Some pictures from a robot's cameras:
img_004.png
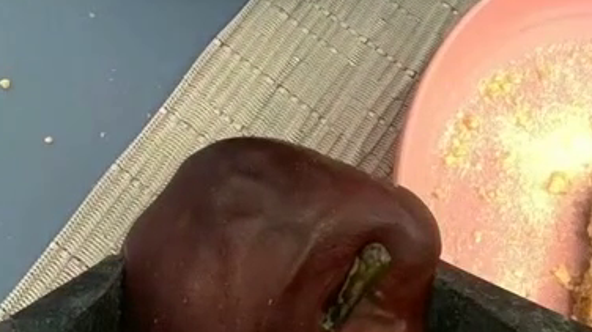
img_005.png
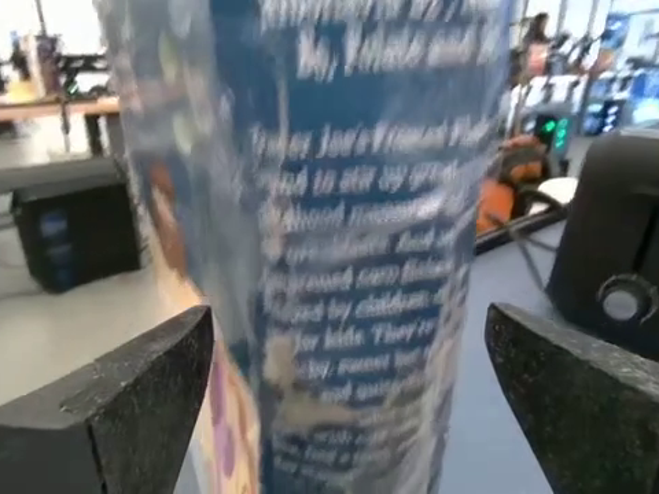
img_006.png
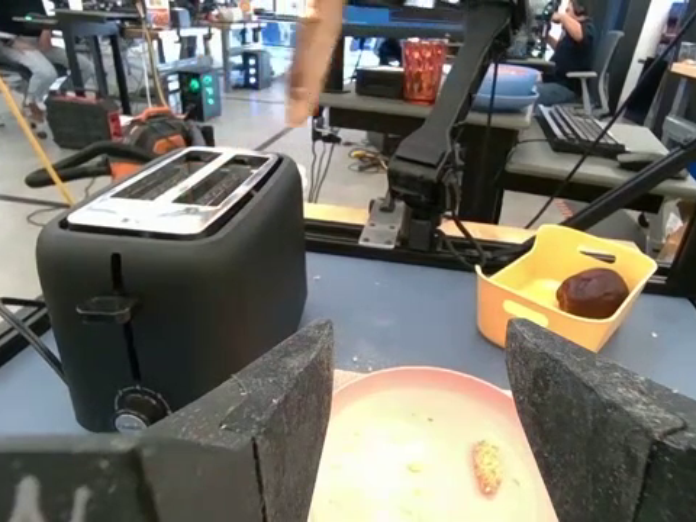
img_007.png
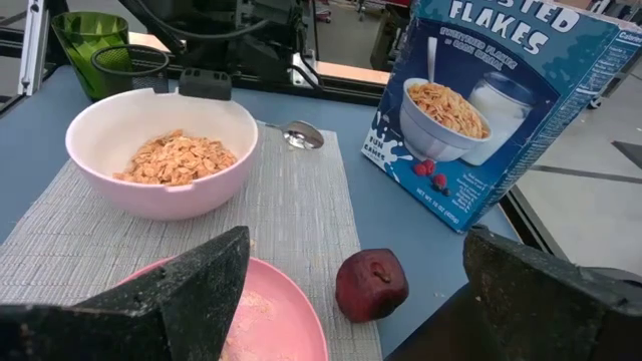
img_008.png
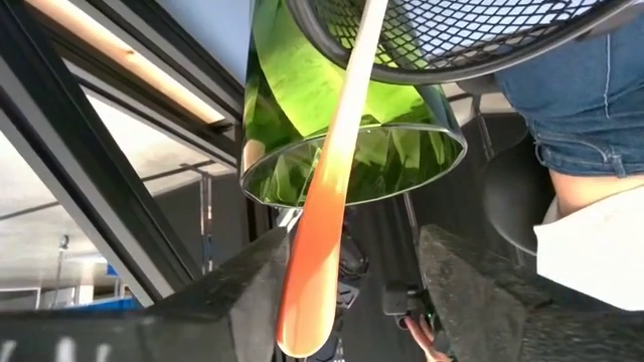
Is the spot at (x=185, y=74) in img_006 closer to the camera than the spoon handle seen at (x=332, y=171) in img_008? No.
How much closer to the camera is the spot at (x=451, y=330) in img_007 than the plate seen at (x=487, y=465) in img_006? 15.4 centimetres.
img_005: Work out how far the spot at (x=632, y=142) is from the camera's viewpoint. 34.9 centimetres.
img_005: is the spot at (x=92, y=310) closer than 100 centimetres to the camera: No.
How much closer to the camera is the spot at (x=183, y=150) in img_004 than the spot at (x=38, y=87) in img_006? 353.7 centimetres.
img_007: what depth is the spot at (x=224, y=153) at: 39.5 centimetres.
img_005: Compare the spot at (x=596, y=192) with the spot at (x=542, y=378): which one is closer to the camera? The spot at (x=542, y=378).
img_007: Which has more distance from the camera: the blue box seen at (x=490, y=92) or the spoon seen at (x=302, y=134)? The spoon.
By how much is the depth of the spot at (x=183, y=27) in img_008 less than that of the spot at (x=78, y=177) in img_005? 170.1 centimetres.
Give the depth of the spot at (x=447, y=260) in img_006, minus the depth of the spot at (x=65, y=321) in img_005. -116.0 centimetres.
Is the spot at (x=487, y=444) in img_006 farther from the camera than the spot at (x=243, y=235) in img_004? Yes.
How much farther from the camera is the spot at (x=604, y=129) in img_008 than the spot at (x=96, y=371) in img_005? 35.5 centimetres.
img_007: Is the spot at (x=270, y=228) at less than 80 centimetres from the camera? Yes.
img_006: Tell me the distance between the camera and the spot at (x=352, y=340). 49.4 centimetres.
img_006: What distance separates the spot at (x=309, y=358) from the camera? 8.4 centimetres.
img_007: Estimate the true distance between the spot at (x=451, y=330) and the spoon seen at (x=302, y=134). 39.3 centimetres.
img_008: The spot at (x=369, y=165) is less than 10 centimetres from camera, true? No.
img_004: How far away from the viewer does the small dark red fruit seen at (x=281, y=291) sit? 7.8 centimetres.
